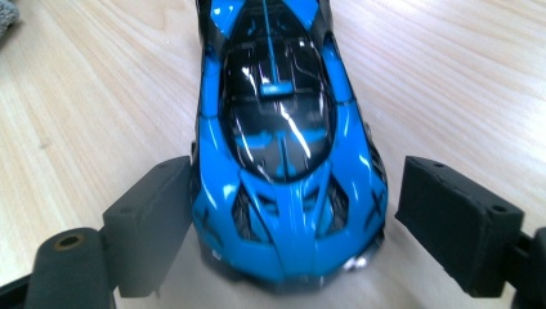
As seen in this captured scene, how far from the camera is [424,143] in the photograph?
0.416ft

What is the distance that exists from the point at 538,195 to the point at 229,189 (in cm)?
12.4

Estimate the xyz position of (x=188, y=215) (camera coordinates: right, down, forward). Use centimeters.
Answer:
(-2.6, 1.9, 8.5)

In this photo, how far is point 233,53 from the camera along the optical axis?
10.8 cm

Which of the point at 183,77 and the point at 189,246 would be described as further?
the point at 183,77

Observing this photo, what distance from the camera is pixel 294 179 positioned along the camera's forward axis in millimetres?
91

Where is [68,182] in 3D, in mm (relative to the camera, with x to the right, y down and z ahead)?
(-90, 12, 123)

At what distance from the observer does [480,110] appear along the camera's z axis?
0.443ft

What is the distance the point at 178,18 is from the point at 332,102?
0.134 meters

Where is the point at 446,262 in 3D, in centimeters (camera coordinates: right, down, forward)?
(4.4, 2.7, 7.0)

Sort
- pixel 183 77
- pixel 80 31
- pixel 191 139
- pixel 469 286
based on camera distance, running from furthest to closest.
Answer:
1. pixel 80 31
2. pixel 183 77
3. pixel 191 139
4. pixel 469 286

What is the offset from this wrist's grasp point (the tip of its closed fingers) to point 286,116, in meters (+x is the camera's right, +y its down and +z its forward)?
(-0.004, -0.020, -0.014)

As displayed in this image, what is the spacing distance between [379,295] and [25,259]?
0.436 ft

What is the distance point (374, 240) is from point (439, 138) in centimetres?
6.7

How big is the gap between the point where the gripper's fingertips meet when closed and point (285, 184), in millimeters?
23

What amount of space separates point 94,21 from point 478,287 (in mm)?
234

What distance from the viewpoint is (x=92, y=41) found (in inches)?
6.78

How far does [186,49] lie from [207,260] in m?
0.121

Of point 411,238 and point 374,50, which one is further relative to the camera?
point 374,50

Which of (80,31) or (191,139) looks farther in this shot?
(80,31)

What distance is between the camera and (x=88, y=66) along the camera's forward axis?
161 mm

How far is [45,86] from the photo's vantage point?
15.4 centimetres

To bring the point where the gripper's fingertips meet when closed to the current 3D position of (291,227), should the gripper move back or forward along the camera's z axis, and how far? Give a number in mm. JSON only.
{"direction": "back", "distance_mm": 26}

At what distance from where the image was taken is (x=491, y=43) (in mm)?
158

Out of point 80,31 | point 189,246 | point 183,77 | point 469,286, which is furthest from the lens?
point 80,31

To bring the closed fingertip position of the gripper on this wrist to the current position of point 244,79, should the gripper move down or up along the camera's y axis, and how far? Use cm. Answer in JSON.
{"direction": "up", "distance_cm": 3.4}

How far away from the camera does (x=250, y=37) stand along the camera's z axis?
10.9 centimetres
